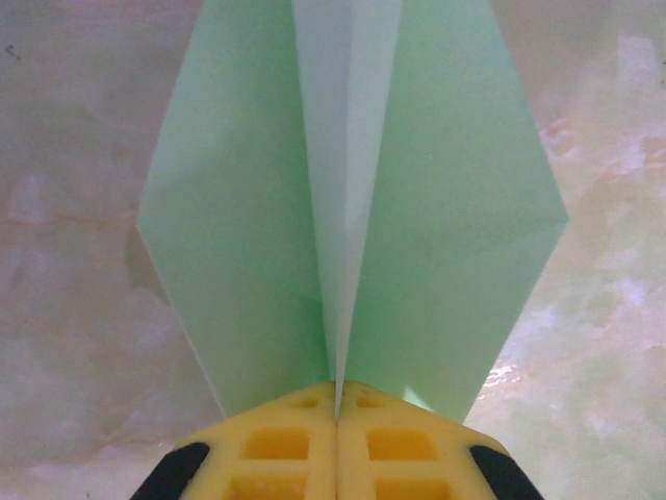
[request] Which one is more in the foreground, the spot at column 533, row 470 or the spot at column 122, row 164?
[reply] the spot at column 122, row 164
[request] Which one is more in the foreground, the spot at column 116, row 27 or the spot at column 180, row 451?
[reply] the spot at column 180, row 451
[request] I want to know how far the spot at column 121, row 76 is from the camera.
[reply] It's about 9.5 cm away.
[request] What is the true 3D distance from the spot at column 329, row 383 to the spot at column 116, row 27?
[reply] Roughly 9.5 cm in a straight line.
